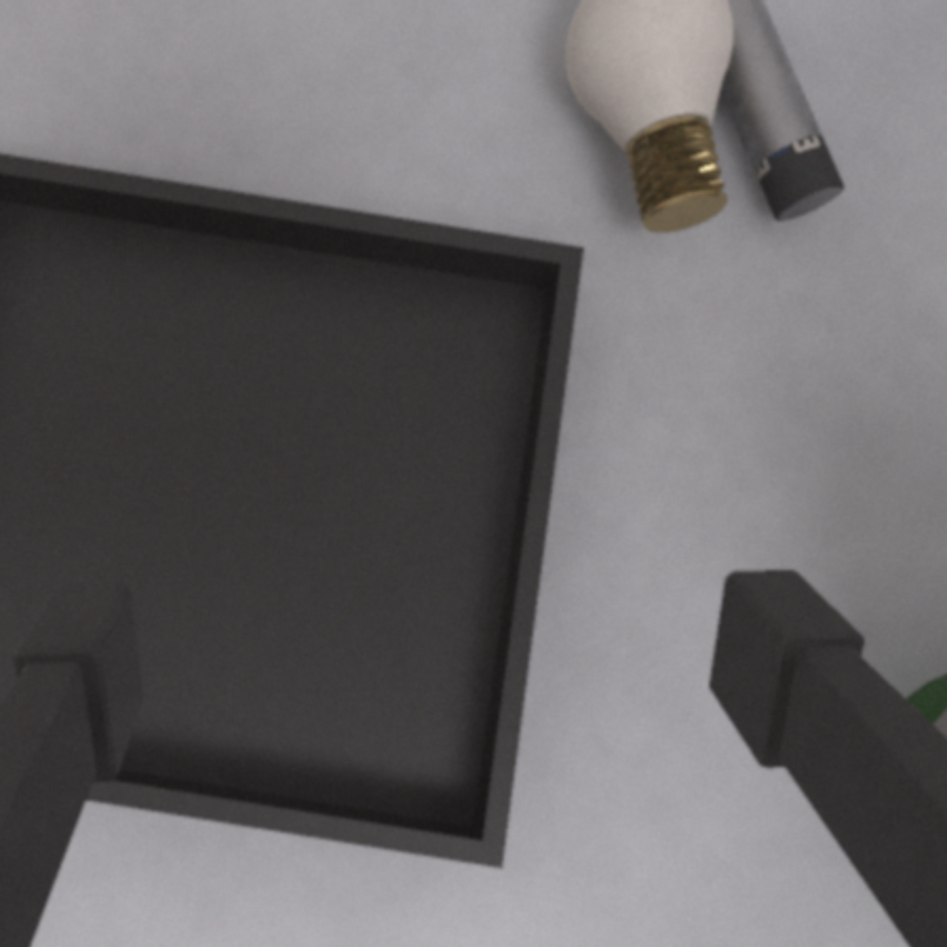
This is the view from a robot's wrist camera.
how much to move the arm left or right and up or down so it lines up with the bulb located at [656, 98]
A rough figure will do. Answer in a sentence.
Move 50 millimetres to the right and 66 millimetres up to align with the bulb located at [656, 98].
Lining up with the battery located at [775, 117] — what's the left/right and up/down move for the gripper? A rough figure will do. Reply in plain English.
Needs 79 millimetres to the right and 62 millimetres up to point at the battery located at [775, 117].
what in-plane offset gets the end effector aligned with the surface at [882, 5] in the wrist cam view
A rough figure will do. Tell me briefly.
Roughly 113 millimetres to the right and 86 millimetres up.
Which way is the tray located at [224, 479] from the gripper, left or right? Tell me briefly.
Easy: left.
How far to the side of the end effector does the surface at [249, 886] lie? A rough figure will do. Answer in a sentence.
It comes to 29 millimetres to the left.
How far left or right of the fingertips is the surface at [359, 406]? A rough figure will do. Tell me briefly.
Close to 7 millimetres to the left.
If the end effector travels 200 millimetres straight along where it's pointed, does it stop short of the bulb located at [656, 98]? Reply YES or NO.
NO
